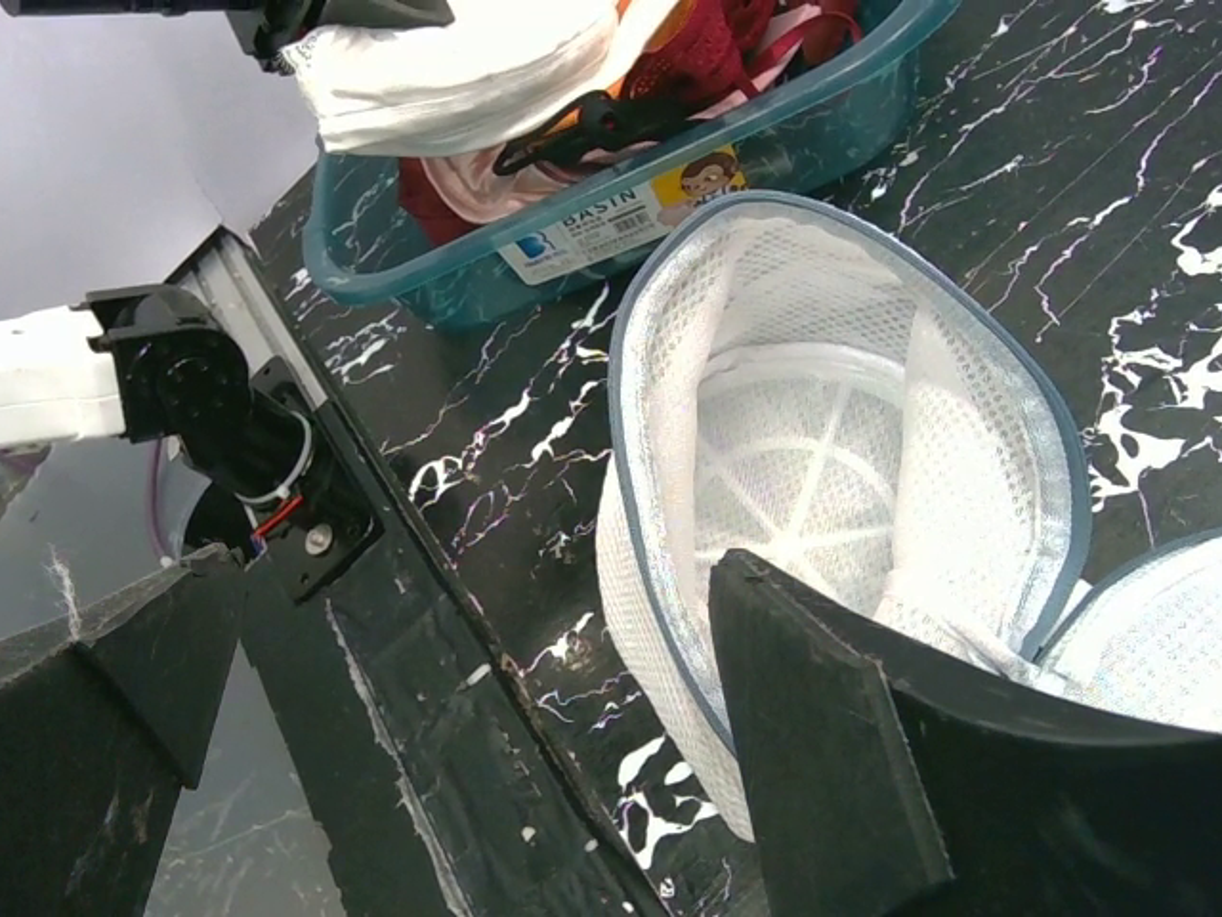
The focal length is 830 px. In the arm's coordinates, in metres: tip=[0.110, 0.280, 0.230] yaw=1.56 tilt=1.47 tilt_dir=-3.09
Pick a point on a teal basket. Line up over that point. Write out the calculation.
Teal basket: at (802, 134)
Where the gripper would land: (795, 786)
Error right in the picture ≈ 0.073 m
Error up in the picture ≈ 0.266 m
Picture right, in the arm's axes = (cos(yaw), sin(yaw)) = (cos(1.56), sin(1.56)) = (0.011, 1.000)
Picture up, in the arm's axes = (-sin(yaw), cos(yaw)) = (-1.000, 0.011)
Move = error right * picture right + error up * picture up = 0.073 * (0.011, 1.000) + 0.266 * (-1.000, 0.011) = (-0.265, 0.076) m
New position = tip + move = (0.110, 0.280) + (-0.265, 0.076) = (-0.155, 0.356) m
Length of the move = sqrt((-0.265)^2 + 0.076^2) = 0.276 m
Lined up before the move (within 0.02 m)? 0.276 >= 0.02, so no
